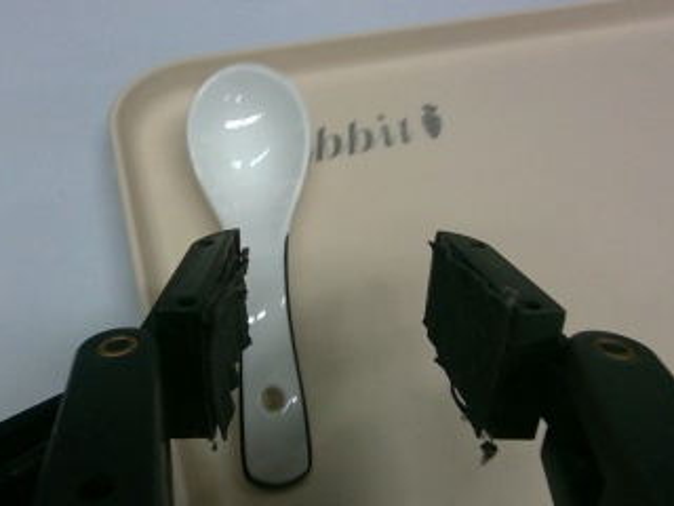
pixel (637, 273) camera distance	6.7 inches
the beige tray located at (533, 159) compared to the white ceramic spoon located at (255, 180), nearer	The white ceramic spoon
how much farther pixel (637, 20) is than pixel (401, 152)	2.9 inches
